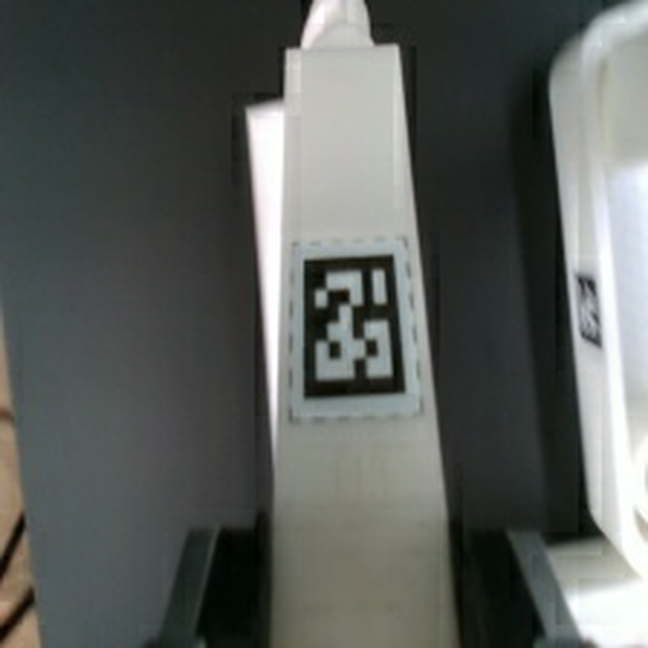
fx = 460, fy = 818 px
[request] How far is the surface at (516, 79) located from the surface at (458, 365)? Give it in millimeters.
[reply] 89 millimeters.
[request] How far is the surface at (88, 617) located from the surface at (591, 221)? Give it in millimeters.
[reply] 288 millimeters.
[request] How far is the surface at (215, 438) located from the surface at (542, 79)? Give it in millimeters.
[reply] 203 millimeters.
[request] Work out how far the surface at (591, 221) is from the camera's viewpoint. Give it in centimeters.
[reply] 21.5 centimeters.
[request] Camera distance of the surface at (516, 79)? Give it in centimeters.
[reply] 23.8 centimeters.
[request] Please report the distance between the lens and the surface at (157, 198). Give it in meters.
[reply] 0.247 meters.
